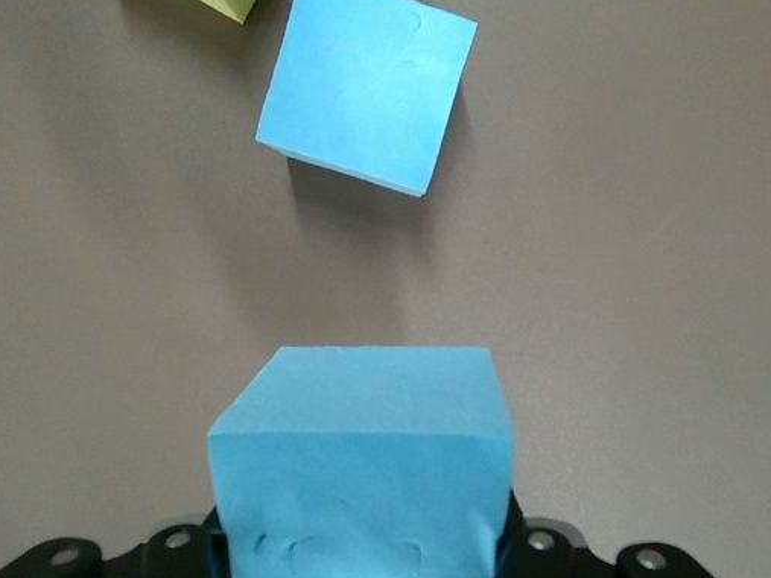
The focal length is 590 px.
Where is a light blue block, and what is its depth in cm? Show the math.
Position in the image: (371, 58)
Edges: (279, 54), (450, 108)
Size in pixels = √((450 - 279)² + (108 - 54)²) = 179 px
Real size ≈ 5.9 cm
Distance = focal length × real size / size in pixels = 590 × 5.9 / 179 = 19.4 cm
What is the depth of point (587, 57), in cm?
25.5
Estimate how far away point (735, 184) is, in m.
0.264
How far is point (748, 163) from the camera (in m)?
0.263
